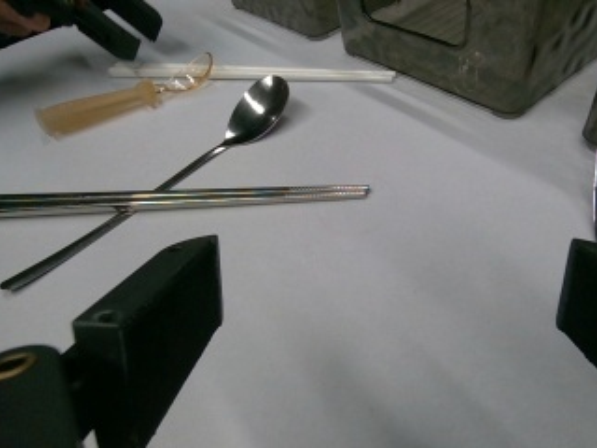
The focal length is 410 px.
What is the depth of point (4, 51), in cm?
43.3
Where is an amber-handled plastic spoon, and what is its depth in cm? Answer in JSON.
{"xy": [73, 116], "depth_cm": 28.6}
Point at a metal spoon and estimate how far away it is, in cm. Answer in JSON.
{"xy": [256, 114], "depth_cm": 24.3}
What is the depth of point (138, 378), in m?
0.060
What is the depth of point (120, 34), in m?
0.305
